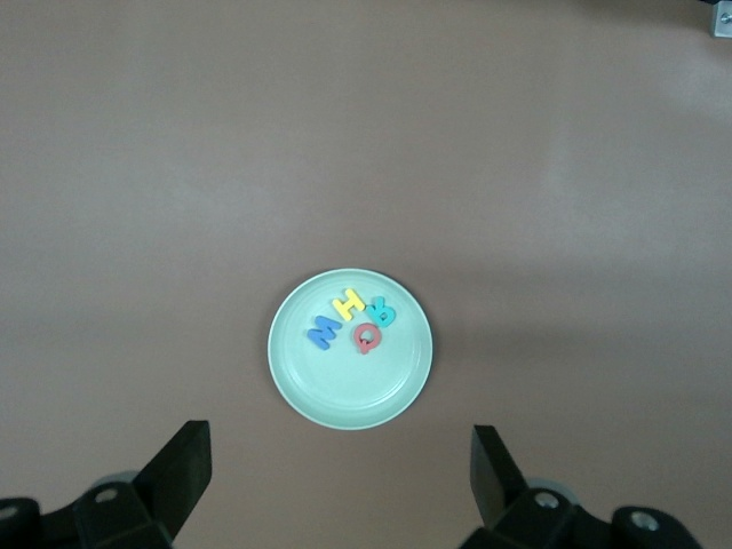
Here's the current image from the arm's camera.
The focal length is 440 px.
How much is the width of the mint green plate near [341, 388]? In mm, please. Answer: Something like 199 mm.
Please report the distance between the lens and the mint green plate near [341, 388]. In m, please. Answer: Close to 0.562 m.
